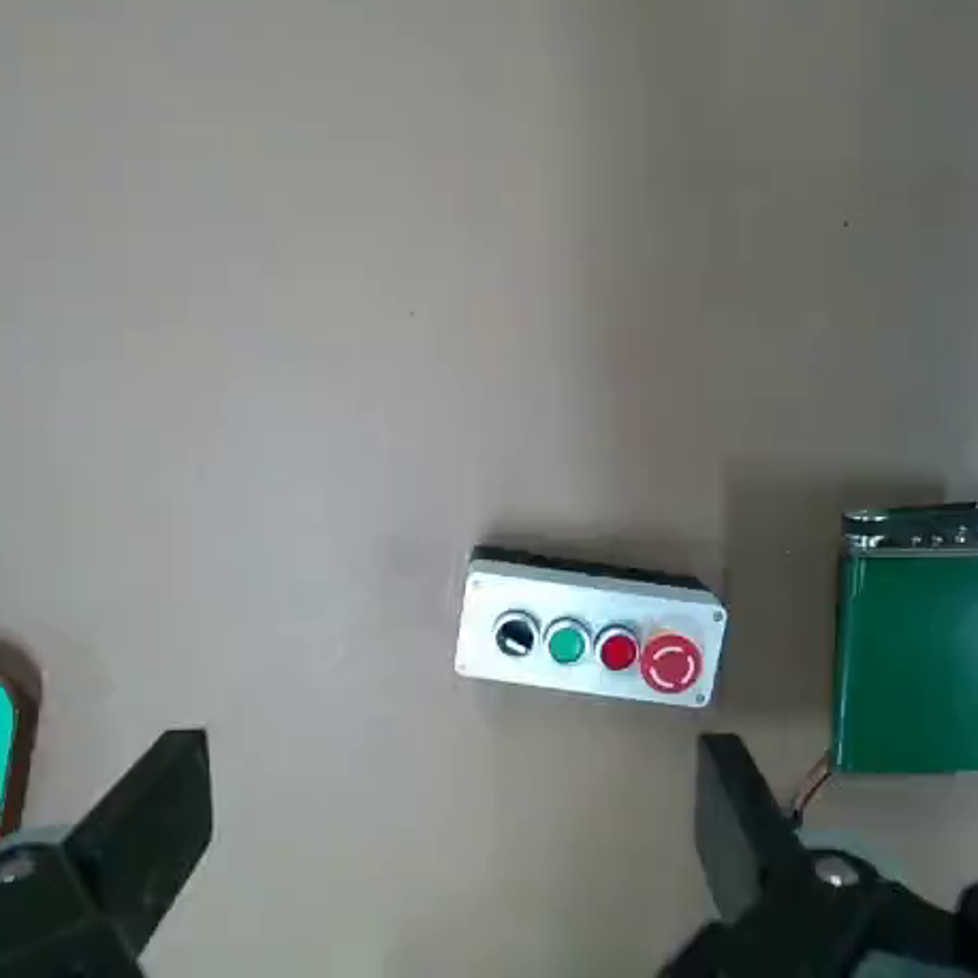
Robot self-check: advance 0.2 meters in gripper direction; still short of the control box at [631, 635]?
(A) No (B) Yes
B
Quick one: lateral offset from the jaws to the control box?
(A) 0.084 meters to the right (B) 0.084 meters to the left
A
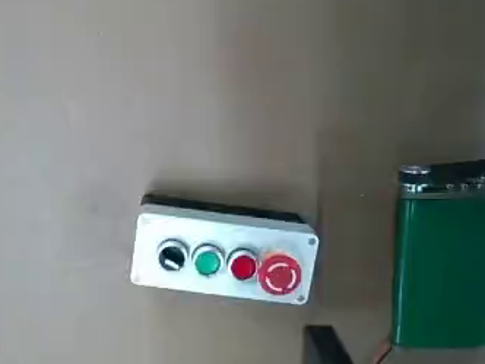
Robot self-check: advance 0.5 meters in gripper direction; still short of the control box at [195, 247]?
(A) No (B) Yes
A
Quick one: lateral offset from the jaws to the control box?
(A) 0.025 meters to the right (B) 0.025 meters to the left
A
